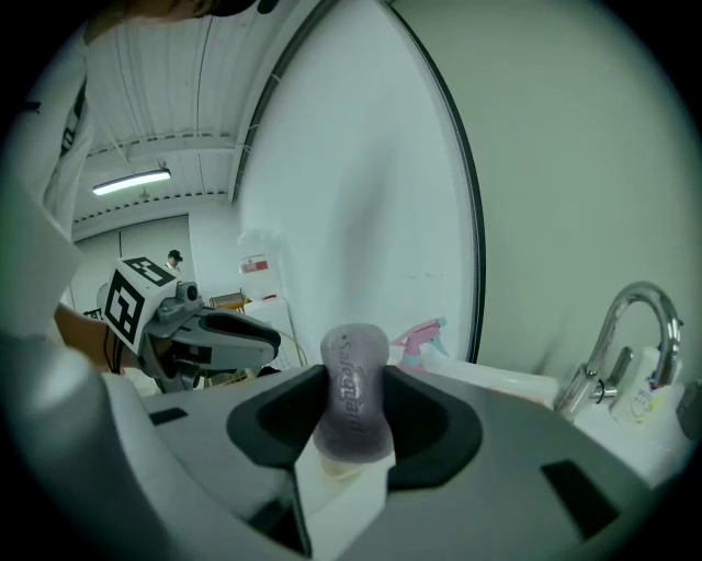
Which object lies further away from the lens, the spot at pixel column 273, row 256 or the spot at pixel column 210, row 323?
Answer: The spot at pixel column 273, row 256
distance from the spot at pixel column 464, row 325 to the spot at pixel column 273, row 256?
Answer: 115.6 cm
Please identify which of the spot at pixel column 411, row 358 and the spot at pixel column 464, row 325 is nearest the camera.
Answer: The spot at pixel column 411, row 358
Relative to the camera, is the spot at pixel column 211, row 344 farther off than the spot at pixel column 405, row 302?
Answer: No
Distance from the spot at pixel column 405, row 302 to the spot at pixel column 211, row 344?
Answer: 40.3 cm
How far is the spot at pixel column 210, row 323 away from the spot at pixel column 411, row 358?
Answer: 28.6 cm
